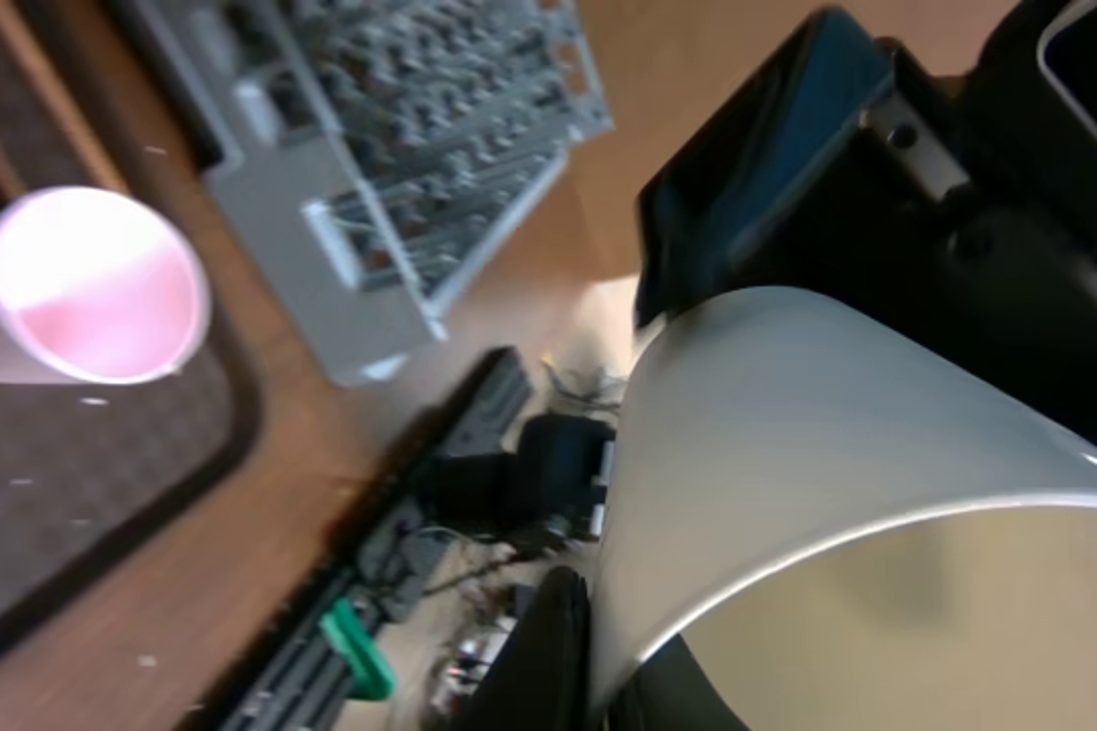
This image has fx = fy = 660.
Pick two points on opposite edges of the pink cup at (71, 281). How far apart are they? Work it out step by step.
True size ~ 7.3 cm
Opposite edges: (71, 187), (71, 382)
Size in pixels = 382 - 187 = 195 px
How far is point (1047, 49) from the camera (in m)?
0.132
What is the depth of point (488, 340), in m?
0.667
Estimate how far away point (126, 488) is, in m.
0.328
